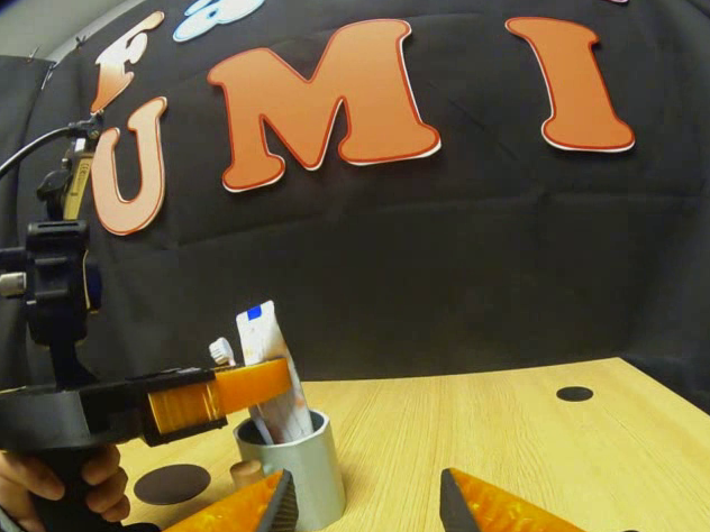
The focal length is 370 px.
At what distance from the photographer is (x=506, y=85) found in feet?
1.481

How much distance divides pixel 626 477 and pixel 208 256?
0.708m

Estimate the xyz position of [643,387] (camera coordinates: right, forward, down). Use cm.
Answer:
(37.7, 33.0, 15.8)

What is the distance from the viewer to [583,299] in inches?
18.91

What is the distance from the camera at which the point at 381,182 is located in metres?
0.534

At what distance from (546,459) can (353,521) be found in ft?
0.599

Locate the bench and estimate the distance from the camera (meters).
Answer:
[538,470], 0.231 meters

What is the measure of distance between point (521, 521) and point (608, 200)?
533 millimetres

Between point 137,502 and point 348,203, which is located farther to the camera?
point 348,203

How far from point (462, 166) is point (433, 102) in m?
0.123

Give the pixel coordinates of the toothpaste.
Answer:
[258,335]

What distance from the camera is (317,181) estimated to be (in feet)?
1.836

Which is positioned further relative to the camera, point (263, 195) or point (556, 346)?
point (263, 195)

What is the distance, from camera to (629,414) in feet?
0.912

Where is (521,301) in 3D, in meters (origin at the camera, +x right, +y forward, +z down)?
(0.257, 0.511, 0.054)

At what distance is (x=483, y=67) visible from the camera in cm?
45.4

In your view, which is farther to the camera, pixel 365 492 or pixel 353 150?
pixel 353 150

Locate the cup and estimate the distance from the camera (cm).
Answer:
(305, 470), 20.3 cm

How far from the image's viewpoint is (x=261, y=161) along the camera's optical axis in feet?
1.887

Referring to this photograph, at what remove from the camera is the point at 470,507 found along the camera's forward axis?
93 mm
